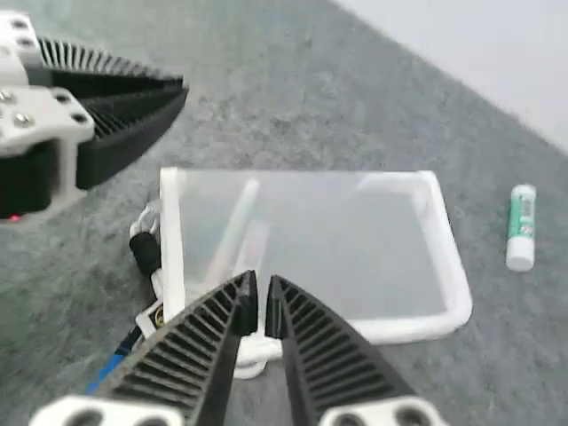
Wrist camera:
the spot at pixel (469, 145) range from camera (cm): 41.0
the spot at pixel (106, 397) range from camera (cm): 7.6
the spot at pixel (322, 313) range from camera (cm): 11.2
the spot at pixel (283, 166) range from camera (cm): 34.5
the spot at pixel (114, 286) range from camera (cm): 26.3
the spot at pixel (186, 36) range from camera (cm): 40.0
